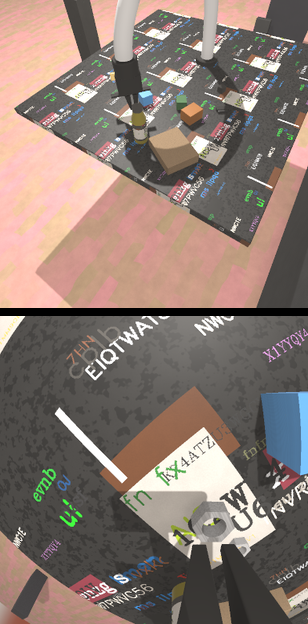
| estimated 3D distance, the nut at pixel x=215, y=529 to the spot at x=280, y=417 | 3.4 in |
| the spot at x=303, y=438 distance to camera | 2.5 in |
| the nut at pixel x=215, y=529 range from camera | 4.8 in |
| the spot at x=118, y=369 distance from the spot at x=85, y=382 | 0.8 in |
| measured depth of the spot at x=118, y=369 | 3.9 in |
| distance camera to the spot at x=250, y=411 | 3.9 in |
